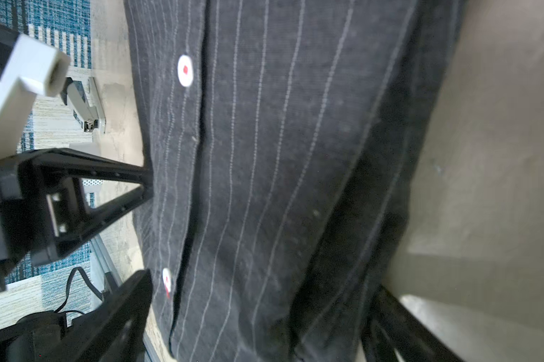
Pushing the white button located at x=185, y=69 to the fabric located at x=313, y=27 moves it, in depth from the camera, closer
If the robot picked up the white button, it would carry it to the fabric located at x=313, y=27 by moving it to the right in the frame.
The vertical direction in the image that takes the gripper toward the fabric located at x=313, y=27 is up.
